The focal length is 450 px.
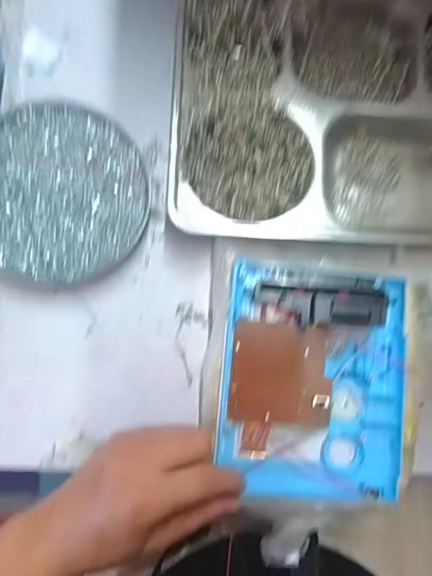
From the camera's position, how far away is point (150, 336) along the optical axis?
371mm

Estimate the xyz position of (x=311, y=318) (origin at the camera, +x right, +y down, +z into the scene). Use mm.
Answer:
(72, 22, 327)

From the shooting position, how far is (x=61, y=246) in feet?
1.202

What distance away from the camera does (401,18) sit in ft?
1.178

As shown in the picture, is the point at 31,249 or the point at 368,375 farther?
the point at 31,249

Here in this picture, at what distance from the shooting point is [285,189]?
34.1cm

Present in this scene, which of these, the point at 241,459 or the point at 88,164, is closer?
the point at 241,459

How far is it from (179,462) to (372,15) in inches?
14.85

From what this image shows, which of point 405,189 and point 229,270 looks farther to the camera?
point 405,189

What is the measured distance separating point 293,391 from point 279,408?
16 millimetres

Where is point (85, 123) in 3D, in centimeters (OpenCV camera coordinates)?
(-9.7, -12.5, 36.7)

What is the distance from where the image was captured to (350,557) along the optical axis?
1.292 feet

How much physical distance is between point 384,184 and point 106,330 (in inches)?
10.17

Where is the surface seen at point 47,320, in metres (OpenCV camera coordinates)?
(-0.125, 0.025, 0.368)

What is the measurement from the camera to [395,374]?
12.64 inches

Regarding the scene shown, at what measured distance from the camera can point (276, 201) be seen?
0.341 metres

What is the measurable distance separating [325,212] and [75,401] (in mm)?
241

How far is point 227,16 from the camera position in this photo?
1.135 ft

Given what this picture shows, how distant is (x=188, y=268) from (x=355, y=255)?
0.138m

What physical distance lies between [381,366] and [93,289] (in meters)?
0.228

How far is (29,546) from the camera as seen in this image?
0.292 meters
